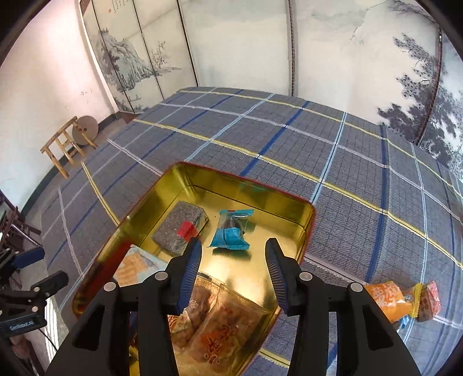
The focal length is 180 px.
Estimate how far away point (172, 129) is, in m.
0.38
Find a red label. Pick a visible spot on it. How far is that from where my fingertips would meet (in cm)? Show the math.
Where the fingertips would meet: at (233, 245), depth: about 12.9 cm
Red label: at (187, 230), depth: about 18.0 cm
Forward = object depth - fingertip depth = 18.0 - 12.9 = 5.1 cm
Right of the fingertips: about -4.8 cm
Down from the fingertips: about -0.1 cm
Distance = sqrt(forward^2 + right^2 + down^2) = sqrt(5.1^2 + (-4.8)^2 + (-0.1)^2) = 7.0 cm
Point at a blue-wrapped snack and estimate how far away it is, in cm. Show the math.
Position in the image: (232, 221)
Edges: (229, 248), (233, 210)
Size in pixels = sqrt((233 - 229)^2 + (248 - 210)^2) = 38 px
Physical size: about 4.0 cm
Distance = focal length * physical size / size in pixels = 180 * 4.0 / 38 = 18.9 cm
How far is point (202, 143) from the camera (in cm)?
32.1
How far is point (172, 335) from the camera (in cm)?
11.8
